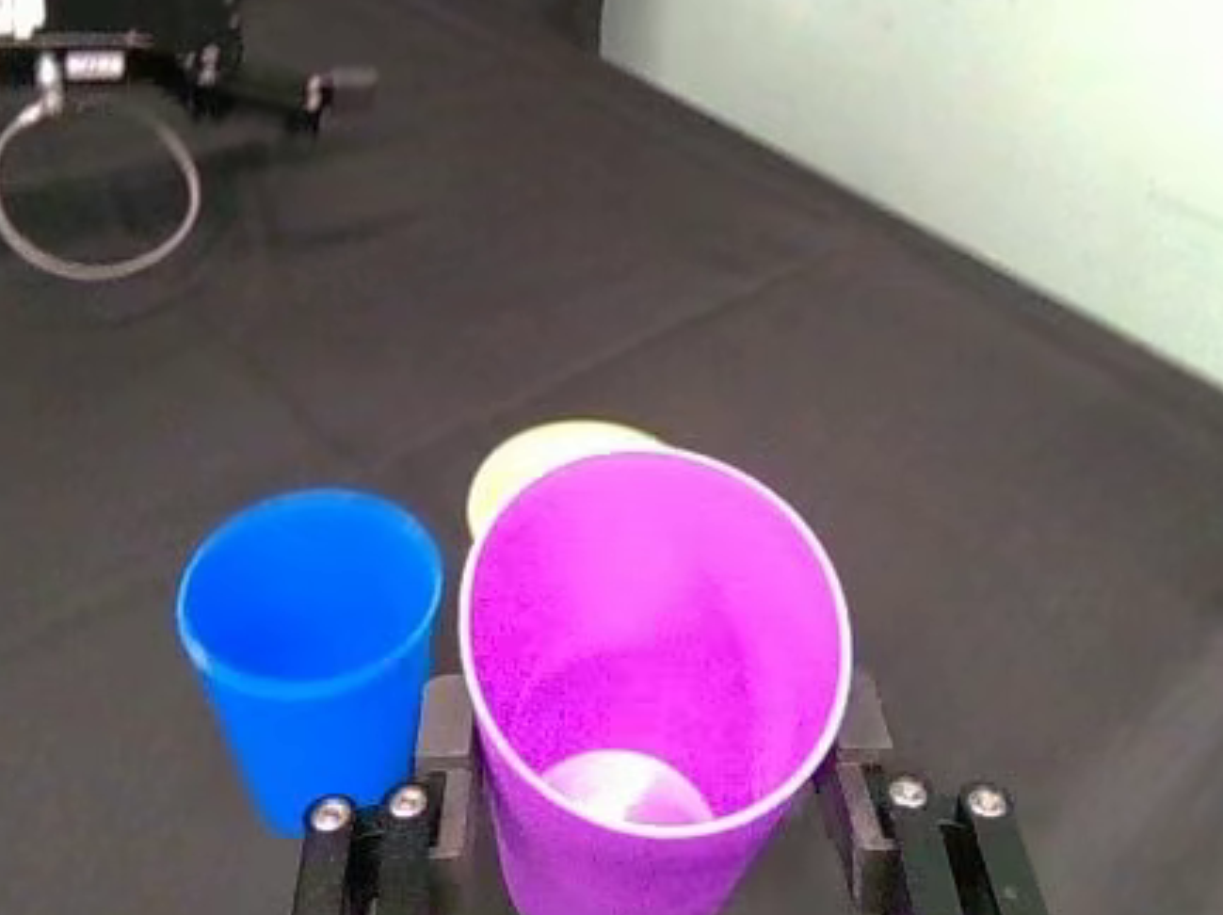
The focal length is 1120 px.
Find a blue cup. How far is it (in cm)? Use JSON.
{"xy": [312, 594], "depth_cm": 31.4}
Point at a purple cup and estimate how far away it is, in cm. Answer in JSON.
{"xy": [656, 645], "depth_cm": 19.5}
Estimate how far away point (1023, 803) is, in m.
0.333
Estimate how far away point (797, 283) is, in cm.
55.6
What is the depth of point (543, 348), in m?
0.498
